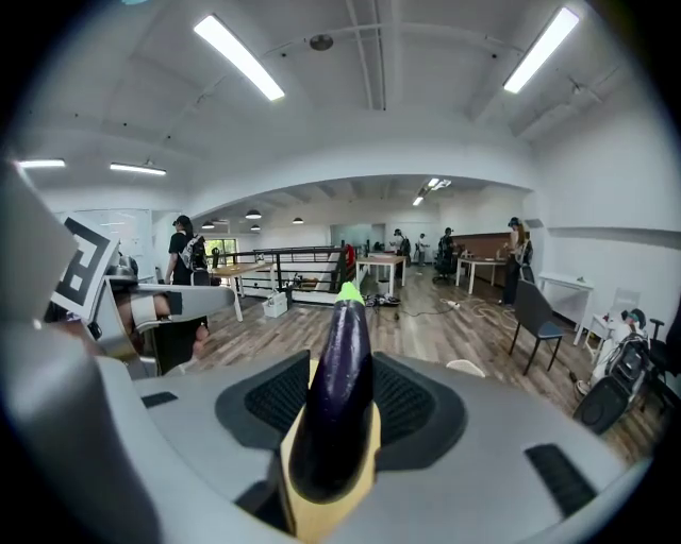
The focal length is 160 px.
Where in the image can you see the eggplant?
(334,404)

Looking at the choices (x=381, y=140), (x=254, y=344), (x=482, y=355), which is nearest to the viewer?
(x=482, y=355)

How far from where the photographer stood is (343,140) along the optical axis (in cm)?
233.0

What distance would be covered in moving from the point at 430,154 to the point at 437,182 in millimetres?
2402

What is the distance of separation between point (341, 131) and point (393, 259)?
2.641 metres

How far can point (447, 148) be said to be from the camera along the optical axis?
197.8cm

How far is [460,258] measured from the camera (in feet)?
11.789

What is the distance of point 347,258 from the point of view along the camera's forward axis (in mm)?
3116

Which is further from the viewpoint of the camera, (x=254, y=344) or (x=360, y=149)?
(x=360, y=149)

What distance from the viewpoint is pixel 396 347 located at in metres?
1.590

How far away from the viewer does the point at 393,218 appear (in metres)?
5.583

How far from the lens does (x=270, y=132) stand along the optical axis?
2532mm

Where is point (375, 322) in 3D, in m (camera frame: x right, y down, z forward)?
(0.449, 0.694, 2.161)

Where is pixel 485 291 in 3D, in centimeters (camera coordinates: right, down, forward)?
(350.9, 46.3, 316.7)

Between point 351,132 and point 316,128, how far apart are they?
27.26 inches

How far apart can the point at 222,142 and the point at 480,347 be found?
6250 mm

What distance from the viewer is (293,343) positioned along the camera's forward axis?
68.94 inches

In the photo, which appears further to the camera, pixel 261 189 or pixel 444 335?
pixel 261 189
